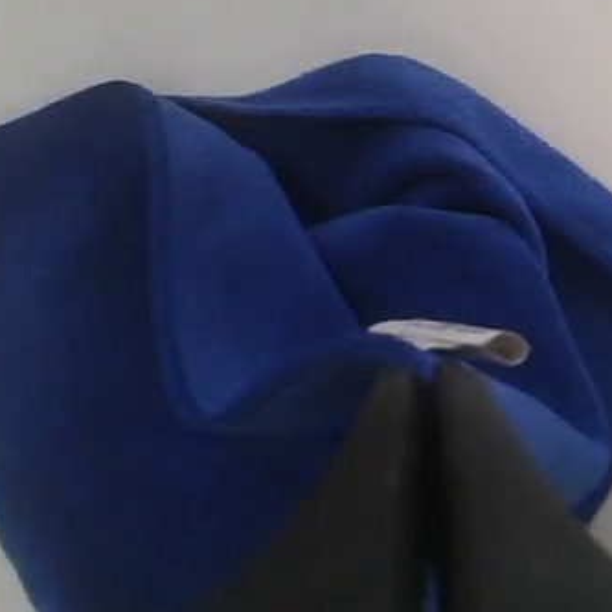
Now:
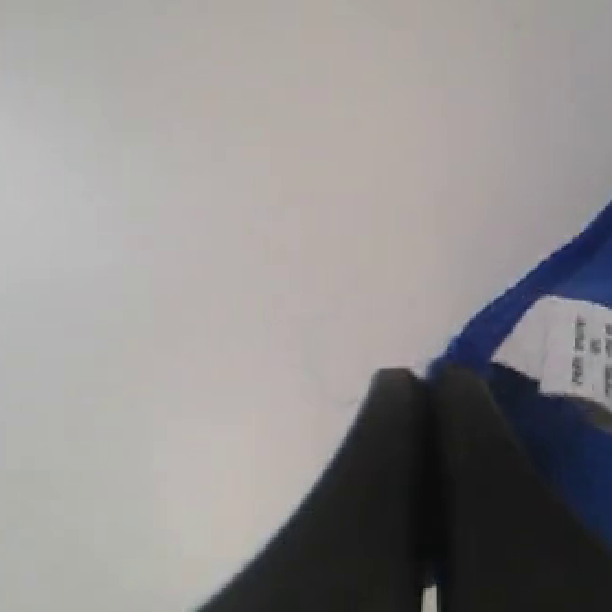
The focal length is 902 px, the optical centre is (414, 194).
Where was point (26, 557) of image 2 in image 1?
out of view
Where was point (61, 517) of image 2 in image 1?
out of view
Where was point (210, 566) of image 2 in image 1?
out of view
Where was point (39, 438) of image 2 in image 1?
out of view
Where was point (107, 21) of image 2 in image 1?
out of view
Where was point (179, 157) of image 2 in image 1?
out of view
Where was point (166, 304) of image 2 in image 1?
out of view
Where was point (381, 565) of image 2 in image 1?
on the gripper
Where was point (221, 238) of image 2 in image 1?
out of view
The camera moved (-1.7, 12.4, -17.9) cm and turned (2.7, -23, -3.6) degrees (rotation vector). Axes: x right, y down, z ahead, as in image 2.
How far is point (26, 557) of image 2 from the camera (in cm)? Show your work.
In image 1: out of view, so can't triangulate
Depth by eye ≈ 42.4 cm
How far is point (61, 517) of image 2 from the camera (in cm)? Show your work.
In image 1: out of view, so can't triangulate
Depth by eye ≈ 42.8 cm
